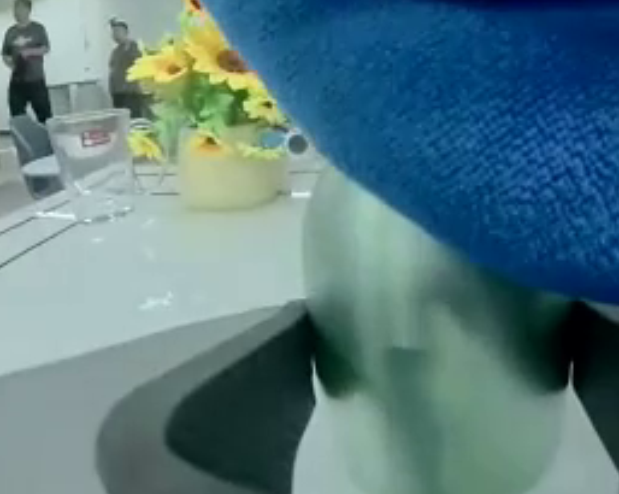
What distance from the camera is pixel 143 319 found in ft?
0.74

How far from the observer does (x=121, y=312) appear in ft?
0.77

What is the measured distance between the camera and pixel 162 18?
4.11 meters

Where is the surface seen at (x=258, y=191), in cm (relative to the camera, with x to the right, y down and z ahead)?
(-4.8, -5.0, 35.4)

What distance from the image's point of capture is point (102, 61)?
4.51 meters

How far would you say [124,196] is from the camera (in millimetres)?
367

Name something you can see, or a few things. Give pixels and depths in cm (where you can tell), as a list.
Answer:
- drink container (434,372)
- clear glass (97,167)
- small yellowish pot (232,181): 34.1 cm

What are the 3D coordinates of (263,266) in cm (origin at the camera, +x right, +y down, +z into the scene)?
(-3.1, 1.3, 26.3)

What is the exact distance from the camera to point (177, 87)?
11.65 inches

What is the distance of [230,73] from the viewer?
0.913 feet

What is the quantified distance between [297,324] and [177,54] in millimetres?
292

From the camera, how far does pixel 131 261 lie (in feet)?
0.95
